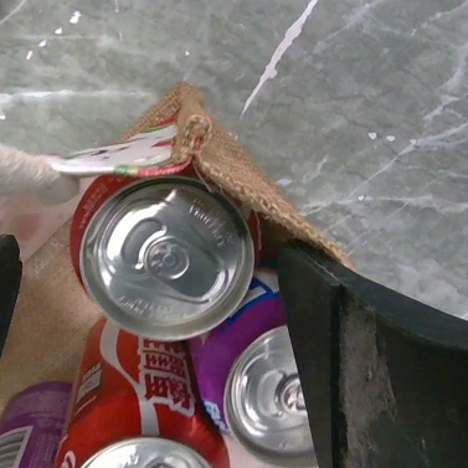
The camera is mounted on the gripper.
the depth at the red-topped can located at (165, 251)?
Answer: About 15 centimeters.
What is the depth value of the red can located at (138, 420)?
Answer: About 17 centimeters.
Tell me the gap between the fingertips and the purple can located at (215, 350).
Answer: About 5 centimeters.
